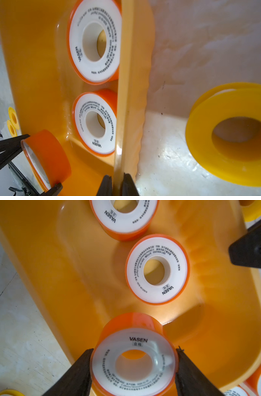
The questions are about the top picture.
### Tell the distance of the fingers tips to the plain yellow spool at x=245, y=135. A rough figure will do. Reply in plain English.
It's 10 cm.

